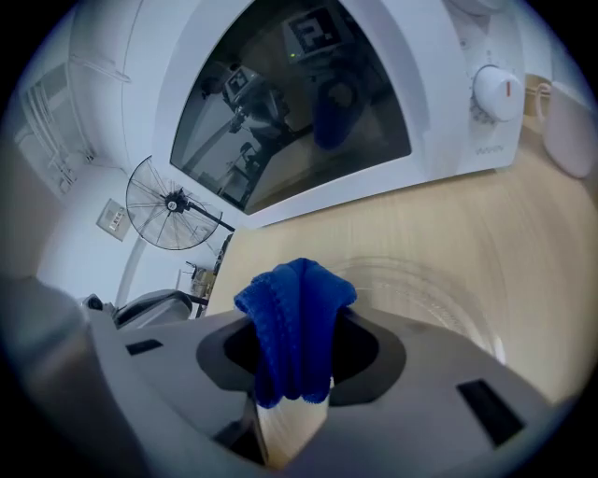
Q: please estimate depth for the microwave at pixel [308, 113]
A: About 0.096 m
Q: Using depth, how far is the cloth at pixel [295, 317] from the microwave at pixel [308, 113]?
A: About 0.156 m
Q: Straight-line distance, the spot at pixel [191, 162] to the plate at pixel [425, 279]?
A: About 0.307 m
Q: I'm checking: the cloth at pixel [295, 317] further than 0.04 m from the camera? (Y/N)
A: Y
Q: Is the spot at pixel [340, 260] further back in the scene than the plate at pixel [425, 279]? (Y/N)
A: Y
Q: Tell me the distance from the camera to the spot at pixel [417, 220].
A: About 0.123 m
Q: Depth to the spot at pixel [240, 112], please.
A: About 0.099 m
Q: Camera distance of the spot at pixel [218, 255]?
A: About 2.247 m
